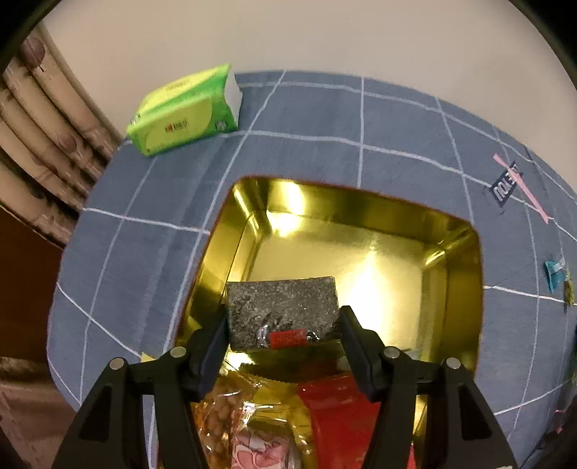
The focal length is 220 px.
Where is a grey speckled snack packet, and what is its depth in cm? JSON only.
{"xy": [281, 310], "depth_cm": 10.1}
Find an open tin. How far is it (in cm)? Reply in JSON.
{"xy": [361, 224], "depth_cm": 16.1}
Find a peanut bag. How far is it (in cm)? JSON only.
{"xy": [224, 415], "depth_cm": 10.2}
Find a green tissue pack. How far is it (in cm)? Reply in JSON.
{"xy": [184, 112], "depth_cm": 18.9}
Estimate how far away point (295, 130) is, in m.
0.217
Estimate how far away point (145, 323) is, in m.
0.160
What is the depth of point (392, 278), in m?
0.151
